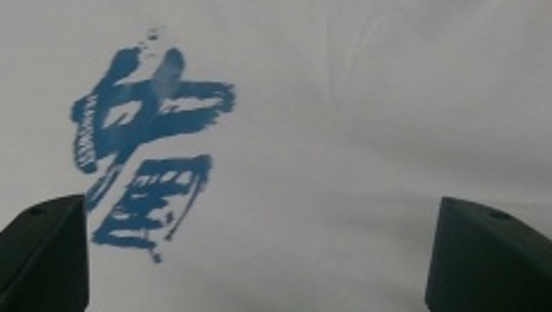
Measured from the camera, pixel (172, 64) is 6.9 inches away.
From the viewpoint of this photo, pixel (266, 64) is 6.5 inches away.
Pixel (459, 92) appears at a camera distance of 5.8 inches.
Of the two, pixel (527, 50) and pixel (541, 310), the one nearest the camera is pixel (541, 310).
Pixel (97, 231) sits 6.0 inches from the camera.
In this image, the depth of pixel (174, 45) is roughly 7.1 inches.
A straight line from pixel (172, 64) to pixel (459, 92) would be 3.6 inches long.
